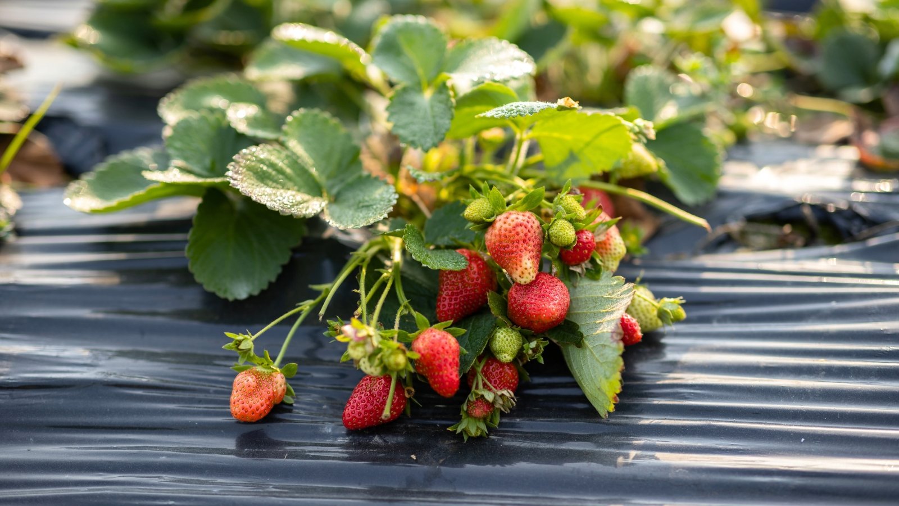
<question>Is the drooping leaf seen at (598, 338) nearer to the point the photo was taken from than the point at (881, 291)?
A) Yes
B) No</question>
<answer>A) Yes</answer>
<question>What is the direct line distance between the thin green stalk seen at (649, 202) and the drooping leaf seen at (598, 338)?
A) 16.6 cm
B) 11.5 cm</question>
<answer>B) 11.5 cm</answer>
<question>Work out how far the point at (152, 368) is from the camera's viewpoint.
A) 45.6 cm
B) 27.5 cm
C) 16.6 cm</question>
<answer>A) 45.6 cm</answer>
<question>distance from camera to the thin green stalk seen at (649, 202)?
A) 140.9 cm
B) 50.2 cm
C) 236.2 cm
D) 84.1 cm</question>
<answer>B) 50.2 cm</answer>
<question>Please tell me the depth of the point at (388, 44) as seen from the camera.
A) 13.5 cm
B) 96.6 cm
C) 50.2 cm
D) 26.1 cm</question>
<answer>C) 50.2 cm</answer>
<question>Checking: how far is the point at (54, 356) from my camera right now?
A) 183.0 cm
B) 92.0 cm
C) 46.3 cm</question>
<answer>C) 46.3 cm</answer>
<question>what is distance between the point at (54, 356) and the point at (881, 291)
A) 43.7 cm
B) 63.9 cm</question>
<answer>A) 43.7 cm</answer>
